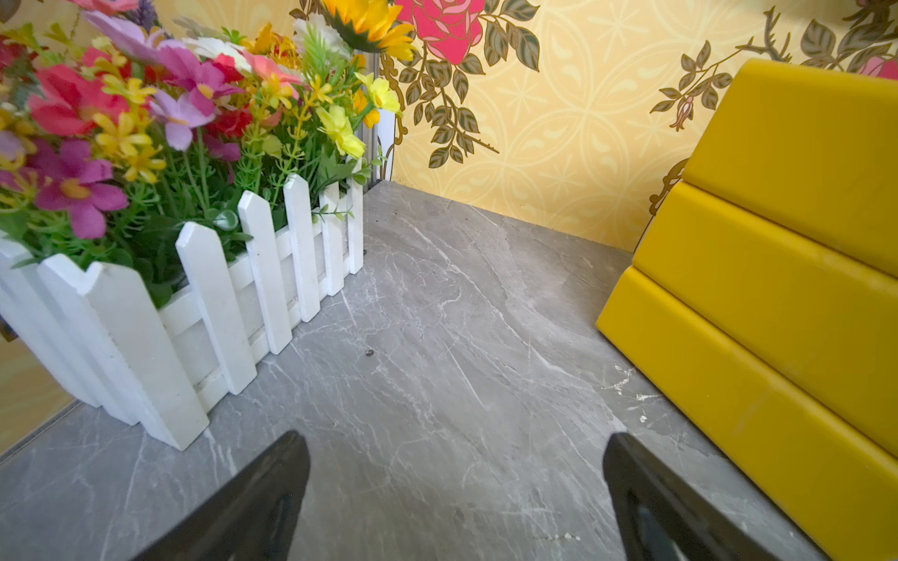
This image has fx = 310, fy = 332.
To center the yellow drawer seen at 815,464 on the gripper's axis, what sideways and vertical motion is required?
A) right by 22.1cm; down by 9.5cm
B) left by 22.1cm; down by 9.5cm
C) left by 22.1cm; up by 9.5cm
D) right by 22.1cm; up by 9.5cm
A) right by 22.1cm; down by 9.5cm
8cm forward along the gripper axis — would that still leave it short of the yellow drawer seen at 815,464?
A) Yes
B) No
B) No
